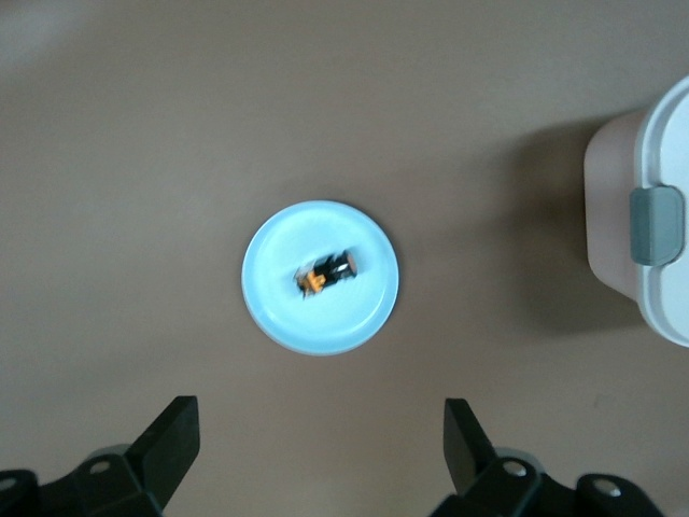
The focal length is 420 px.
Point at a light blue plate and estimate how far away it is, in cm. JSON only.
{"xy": [331, 322], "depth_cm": 52.2}
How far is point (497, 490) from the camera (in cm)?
9.6
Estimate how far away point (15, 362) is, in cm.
54.8
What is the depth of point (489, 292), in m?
0.515
